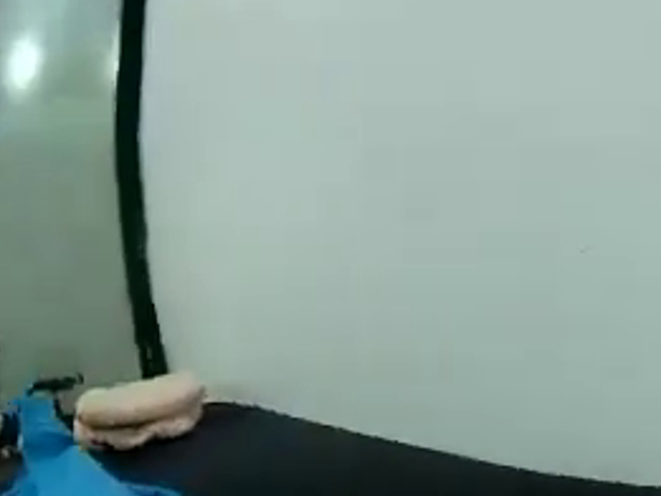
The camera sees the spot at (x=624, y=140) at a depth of 27.4 cm.
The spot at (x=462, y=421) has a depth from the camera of 40.1 cm.
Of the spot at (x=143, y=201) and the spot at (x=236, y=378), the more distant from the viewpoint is the spot at (x=143, y=201).
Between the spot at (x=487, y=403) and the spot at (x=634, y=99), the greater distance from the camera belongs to the spot at (x=487, y=403).
